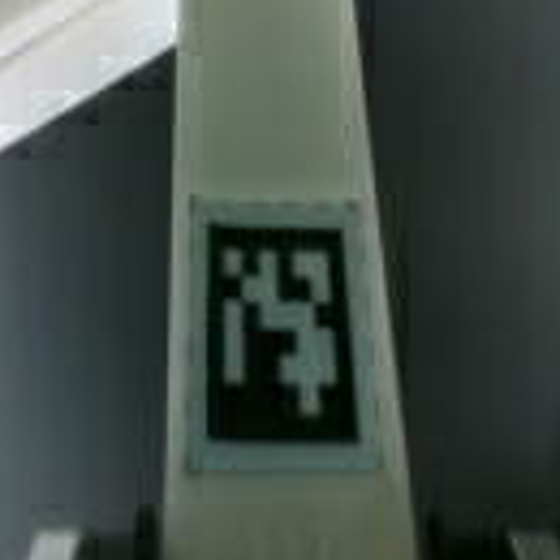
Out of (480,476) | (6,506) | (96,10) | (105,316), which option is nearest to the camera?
(96,10)

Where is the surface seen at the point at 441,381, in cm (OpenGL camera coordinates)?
(9.9, -3.5, -42.9)

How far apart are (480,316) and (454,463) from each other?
0.261ft

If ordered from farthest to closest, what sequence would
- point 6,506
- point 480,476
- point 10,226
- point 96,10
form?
point 480,476, point 6,506, point 10,226, point 96,10

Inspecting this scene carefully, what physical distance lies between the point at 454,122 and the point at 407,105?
2.7cm

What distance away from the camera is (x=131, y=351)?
38.1 centimetres

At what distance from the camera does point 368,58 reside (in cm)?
32.5

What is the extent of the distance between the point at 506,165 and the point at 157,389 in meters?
0.206

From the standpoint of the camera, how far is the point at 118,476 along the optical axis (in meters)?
0.422

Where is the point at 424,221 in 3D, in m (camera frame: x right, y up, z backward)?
(0.078, 0.018, -0.373)

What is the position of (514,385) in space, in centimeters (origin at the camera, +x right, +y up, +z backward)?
(14.8, -3.7, -44.1)

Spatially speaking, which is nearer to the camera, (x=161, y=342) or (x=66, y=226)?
(x=66, y=226)

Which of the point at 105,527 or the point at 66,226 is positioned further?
the point at 105,527

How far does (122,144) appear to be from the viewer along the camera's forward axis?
0.324 meters

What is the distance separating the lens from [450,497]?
48.1 centimetres

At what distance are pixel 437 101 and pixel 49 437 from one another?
9.62 inches

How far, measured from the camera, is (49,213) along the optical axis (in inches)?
13.14

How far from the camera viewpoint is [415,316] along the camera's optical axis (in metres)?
0.402

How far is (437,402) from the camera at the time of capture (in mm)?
437

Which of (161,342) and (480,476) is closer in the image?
(161,342)

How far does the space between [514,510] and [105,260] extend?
1.023ft

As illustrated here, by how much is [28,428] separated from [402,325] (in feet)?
0.728

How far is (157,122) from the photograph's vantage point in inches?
12.66
